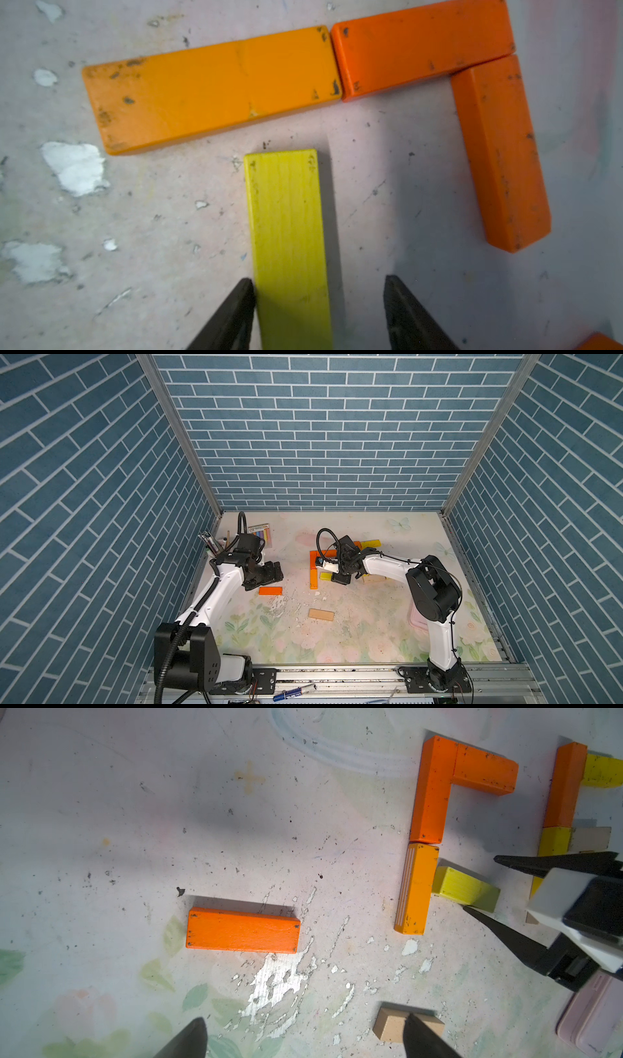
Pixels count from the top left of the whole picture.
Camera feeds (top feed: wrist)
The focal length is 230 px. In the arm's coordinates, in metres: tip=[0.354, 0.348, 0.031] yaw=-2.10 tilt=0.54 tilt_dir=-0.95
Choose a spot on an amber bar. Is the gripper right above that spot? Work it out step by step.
Amber bar: at (209, 92)
Going straight down, the gripper lands at: (314, 286)
Offset right in the image ≈ -0.041 m
Offset up in the image ≈ 0.072 m
Image right, in the arm's axes = (cos(yaw), sin(yaw)) = (cos(-2.10), sin(-2.10)) = (-0.505, -0.863)
Image up, in the arm's axes = (-sin(yaw), cos(yaw)) = (0.863, -0.505)
Move = offset right * image right + offset up * image up = -0.041 * (-0.505, -0.863) + 0.072 * (0.863, -0.505) = (0.083, -0.001) m
Goal = tip + move = (0.354, 0.348) + (0.083, -0.001) = (0.437, 0.347) m
Length of the move = sqrt(0.083^2 + (-0.001)^2) = 0.083 m
Lined up (within 0.02 m)? 0.083 >= 0.02, so no
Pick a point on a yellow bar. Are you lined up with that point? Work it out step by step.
Yellow bar: at (287, 226)
Going straight down, the gripper lands at: (314, 286)
Offset right in the image ≈ -0.012 m
Offset up in the image ≈ 0.025 m
Image right, in the arm's axes = (cos(yaw), sin(yaw)) = (cos(-2.10), sin(-2.10)) = (-0.505, -0.863)
Image up, in the arm's axes = (-sin(yaw), cos(yaw)) = (0.863, -0.505)
Move = offset right * image right + offset up * image up = -0.012 * (-0.505, -0.863) + 0.025 * (0.863, -0.505) = (0.028, -0.002) m
Goal = tip + move = (0.354, 0.348) + (0.028, -0.002) = (0.382, 0.346) m
Length of the move = sqrt(0.028^2 + (-0.002)^2) = 0.028 m
Lined up (within 0.02 m)? 0.028 >= 0.02, so no
